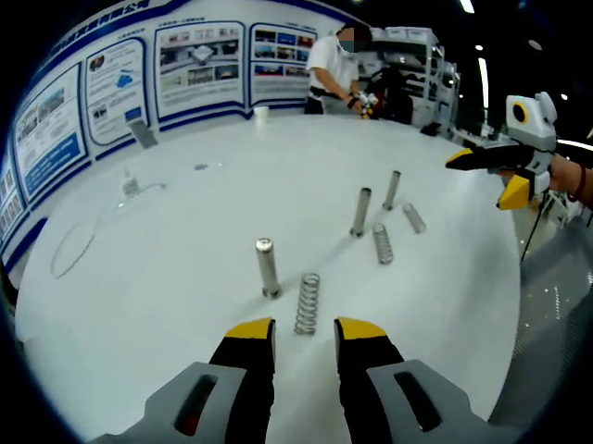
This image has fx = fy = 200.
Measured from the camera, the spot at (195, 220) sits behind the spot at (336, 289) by 7 centimetres.
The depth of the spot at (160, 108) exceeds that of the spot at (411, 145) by 62 centimetres.
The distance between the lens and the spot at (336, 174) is 36 centimetres.
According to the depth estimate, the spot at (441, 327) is 12 centimetres from the camera.
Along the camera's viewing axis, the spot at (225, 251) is 20 centimetres out.
